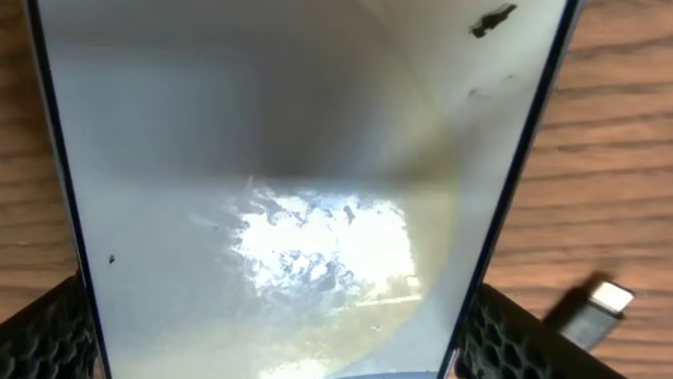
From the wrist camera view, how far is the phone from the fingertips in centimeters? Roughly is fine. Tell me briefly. The gap is 5 centimetres.
